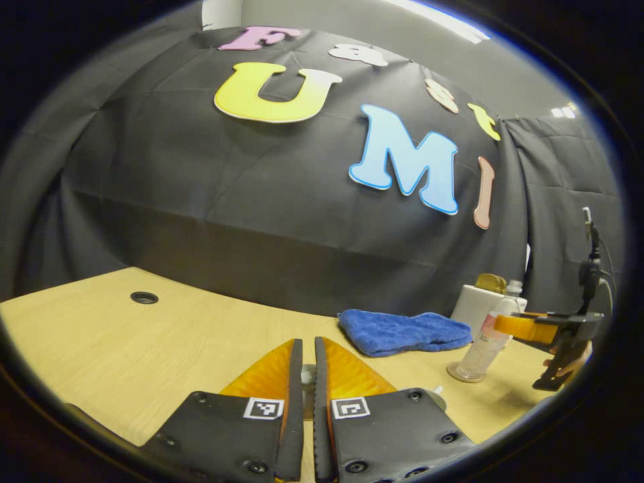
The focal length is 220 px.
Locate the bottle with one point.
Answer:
(484, 342)

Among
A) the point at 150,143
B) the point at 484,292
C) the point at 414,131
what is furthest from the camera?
the point at 414,131

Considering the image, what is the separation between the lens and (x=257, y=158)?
0.474m

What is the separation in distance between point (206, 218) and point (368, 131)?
514 mm

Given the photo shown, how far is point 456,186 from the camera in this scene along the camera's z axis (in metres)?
0.603

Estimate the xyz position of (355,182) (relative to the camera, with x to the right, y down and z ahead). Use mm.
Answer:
(89, -174, 530)

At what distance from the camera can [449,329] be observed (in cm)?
45.1

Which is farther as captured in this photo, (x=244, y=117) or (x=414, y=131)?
(x=414, y=131)

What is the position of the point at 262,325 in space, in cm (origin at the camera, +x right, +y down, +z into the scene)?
(-11.2, 18.4, 37.3)

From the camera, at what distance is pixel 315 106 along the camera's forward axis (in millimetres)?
490

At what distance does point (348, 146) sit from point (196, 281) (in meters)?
0.560

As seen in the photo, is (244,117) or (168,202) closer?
(168,202)

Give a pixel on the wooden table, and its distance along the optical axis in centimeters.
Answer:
(158, 349), 17.8 centimeters

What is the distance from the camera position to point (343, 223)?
523 mm

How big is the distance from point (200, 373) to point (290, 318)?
0.288m

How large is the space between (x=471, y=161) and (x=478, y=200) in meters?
0.178

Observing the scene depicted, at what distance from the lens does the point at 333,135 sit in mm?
518

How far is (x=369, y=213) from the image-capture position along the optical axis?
53.8 cm

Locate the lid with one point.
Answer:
(308, 376)

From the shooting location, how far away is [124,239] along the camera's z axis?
387 millimetres
